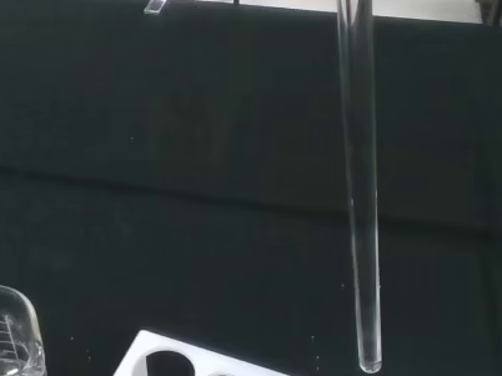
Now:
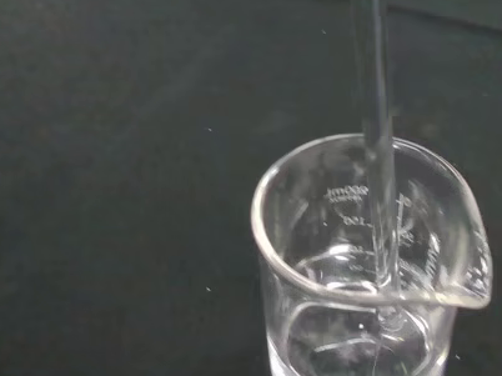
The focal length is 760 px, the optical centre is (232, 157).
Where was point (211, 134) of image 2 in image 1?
out of view
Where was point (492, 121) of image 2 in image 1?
[101, 249]
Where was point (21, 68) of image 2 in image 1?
out of view
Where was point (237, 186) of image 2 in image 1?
out of view
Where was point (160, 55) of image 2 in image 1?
out of view
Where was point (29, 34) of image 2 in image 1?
out of view
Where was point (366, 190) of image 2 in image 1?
out of view
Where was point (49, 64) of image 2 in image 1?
out of view
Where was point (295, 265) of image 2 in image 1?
out of view
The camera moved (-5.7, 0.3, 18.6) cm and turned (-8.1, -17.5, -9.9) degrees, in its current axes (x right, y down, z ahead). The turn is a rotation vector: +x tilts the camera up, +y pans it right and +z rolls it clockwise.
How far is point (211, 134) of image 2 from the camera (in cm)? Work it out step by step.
Same point in image 1: out of view, so can't triangulate
Depth ~ 39.9 cm
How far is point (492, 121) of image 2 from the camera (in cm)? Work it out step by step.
Same point in image 1: (101, 249)
Lens distortion: small
Corrected for the turn = (101, 249) rotated by (8.1, 17.5, 9.9) degrees = (330, 137)
Disparity in x = 330 - 492 = -162 px
Pixels from centre = 330 - 232 = 98 px
Depth = (focal length * move right - pixels from centre * move ahead) / disparity = (760 * (-5.7) - 98 * 18.6) / (-162) = (-4332 - 1822.8) / (-162) = -6154.8 / (-162) = 38.0 cm
